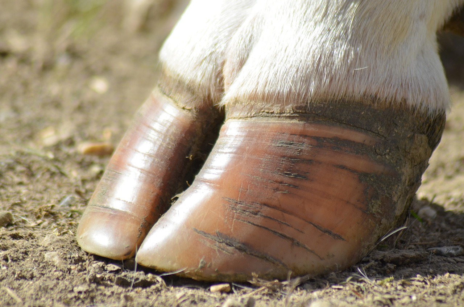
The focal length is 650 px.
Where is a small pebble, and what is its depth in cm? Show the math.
Pixel: (95, 148)
Endpoints: (77, 148), (114, 148)
Size in the image = 114 - 77 = 37 px
True size ≈ 1.5 cm
Distance from the camera = focal length · true size / size in the image = 650 · 1.5 / 37 = 26.4 cm
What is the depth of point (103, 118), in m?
0.308
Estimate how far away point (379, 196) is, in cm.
17.9
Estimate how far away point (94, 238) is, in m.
0.182
